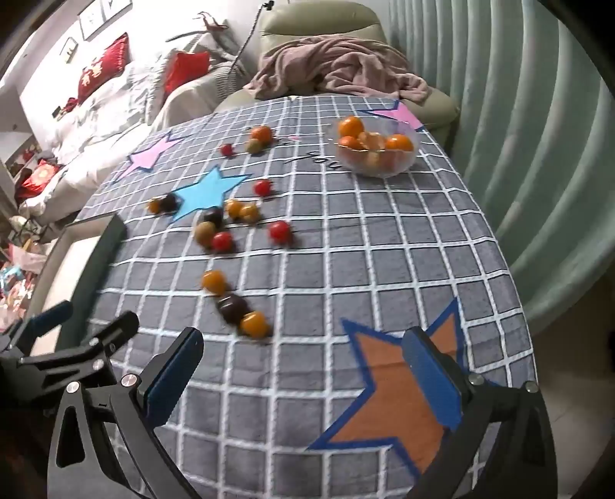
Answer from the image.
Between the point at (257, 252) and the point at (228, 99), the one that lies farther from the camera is the point at (228, 99).
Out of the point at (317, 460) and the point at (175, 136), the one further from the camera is the point at (175, 136).
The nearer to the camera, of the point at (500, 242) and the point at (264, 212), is the point at (264, 212).
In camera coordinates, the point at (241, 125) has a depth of 43.9 cm.
